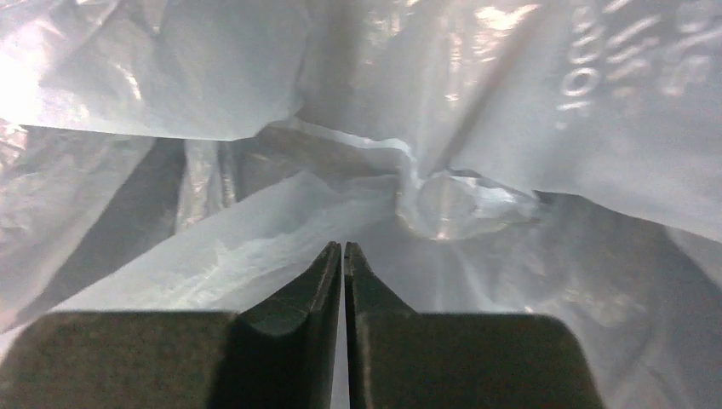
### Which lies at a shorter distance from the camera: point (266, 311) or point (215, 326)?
point (215, 326)

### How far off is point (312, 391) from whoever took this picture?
6.1 cm

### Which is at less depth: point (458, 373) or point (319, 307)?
point (458, 373)

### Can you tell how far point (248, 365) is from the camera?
3.6 cm

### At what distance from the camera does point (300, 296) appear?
8.9 cm

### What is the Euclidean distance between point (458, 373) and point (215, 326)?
2.2 cm

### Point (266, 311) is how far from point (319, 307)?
1.2 cm

